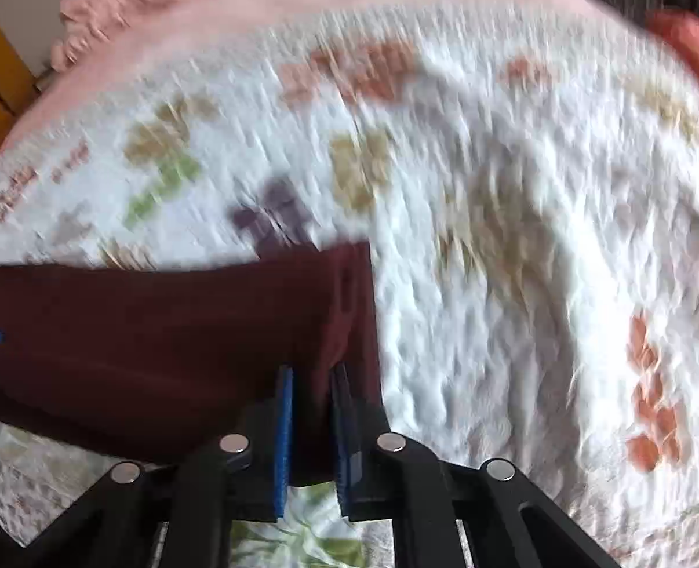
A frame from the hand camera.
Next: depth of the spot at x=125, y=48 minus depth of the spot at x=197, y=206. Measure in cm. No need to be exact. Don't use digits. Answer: Forty centimetres.
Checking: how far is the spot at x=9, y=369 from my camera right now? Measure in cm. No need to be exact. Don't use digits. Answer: Eighteen centimetres.
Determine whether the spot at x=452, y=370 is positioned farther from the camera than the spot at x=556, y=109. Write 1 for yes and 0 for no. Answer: 0
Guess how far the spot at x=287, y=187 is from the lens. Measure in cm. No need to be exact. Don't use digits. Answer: Twenty-six centimetres.
